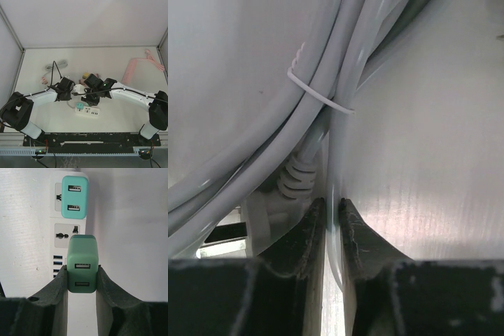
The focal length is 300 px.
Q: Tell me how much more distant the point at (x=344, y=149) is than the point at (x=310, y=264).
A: 55mm
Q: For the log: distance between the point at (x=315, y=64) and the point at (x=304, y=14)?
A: 32mm
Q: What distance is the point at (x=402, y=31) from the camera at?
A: 125mm
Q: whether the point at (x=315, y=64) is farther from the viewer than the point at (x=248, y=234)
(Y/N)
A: N
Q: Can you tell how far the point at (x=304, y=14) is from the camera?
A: 124mm
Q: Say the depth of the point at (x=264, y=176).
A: 113mm
